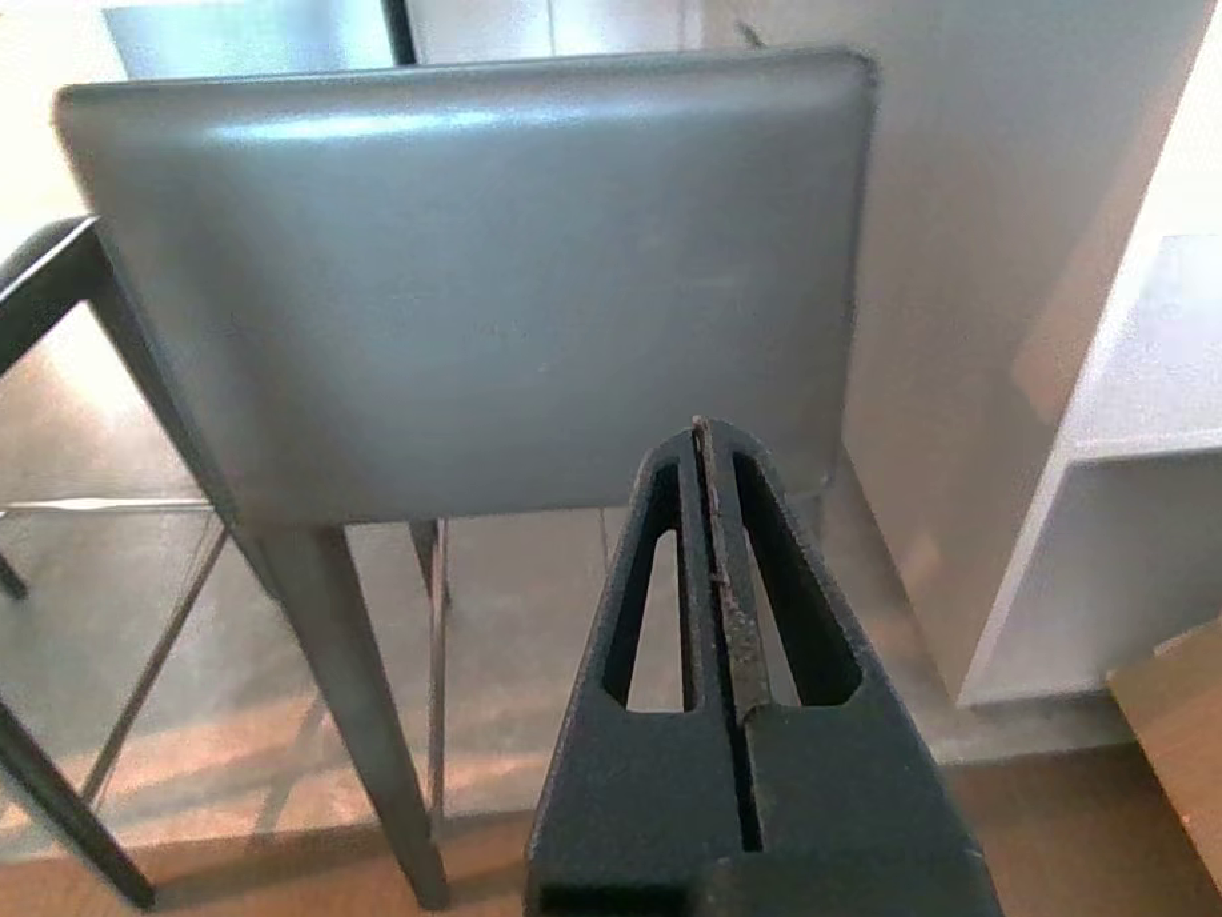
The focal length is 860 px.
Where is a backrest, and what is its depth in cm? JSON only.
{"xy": [476, 268], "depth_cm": 42.0}
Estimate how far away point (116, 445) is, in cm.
143.9
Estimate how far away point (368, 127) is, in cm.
37.4
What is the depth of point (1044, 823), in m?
0.917
